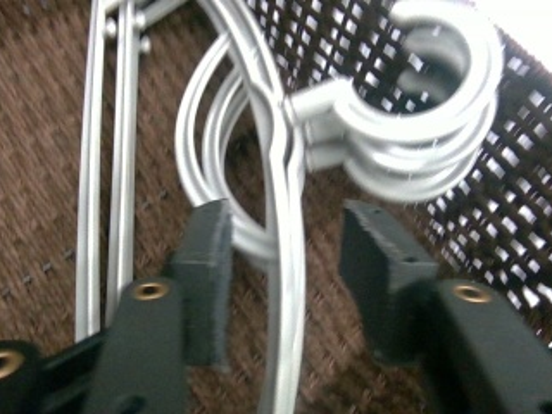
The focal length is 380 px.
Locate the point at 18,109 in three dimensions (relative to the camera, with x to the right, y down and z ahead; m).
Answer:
(-0.160, -0.060, 0.221)

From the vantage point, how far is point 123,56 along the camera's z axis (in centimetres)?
24.7

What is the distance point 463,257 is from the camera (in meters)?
0.235

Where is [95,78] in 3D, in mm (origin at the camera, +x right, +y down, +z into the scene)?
(-118, -84, 238)

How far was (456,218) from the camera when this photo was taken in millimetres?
225

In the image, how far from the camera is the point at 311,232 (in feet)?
0.765

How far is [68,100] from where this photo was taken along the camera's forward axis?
0.230 meters

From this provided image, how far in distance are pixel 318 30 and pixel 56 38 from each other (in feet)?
0.579

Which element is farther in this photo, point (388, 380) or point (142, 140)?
point (142, 140)

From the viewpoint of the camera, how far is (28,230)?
0.197m

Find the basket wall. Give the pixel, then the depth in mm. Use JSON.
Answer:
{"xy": [544, 207], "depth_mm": 179}

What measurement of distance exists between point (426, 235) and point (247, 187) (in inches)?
4.68

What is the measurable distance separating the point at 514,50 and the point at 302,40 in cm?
12.6

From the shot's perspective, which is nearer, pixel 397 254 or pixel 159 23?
pixel 397 254

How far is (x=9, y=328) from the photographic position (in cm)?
17.8

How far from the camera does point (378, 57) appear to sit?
0.206 m

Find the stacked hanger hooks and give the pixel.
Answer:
(426, 112)

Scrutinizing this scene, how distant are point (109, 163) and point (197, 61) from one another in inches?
3.87

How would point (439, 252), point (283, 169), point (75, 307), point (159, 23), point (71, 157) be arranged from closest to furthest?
point (283, 169), point (75, 307), point (71, 157), point (439, 252), point (159, 23)
